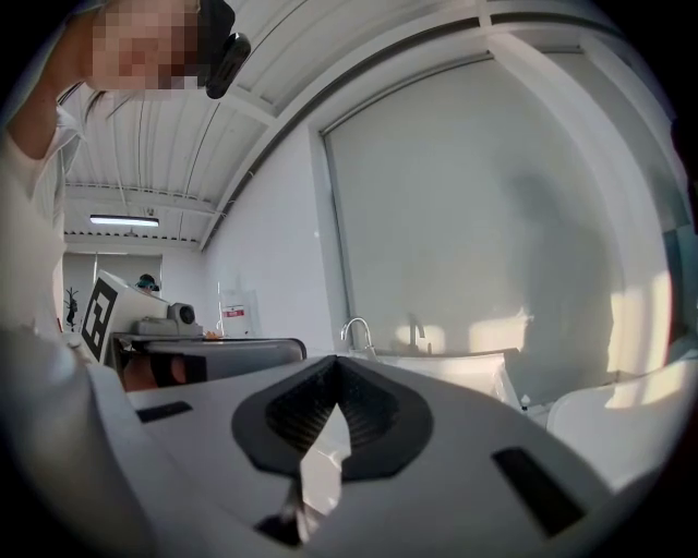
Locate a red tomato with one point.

No red tomato in view, so I can't say.

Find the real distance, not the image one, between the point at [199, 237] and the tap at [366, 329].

4.027 m

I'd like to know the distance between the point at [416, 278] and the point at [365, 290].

0.274 m

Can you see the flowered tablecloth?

no

